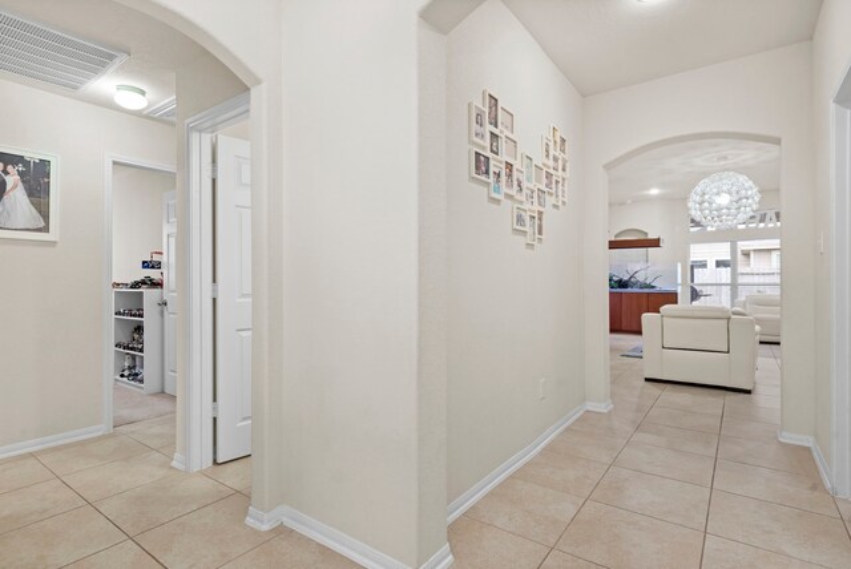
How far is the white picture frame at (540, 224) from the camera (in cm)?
299.4
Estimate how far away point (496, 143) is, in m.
2.449
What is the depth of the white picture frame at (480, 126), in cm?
226.8
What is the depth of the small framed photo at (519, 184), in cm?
269.7
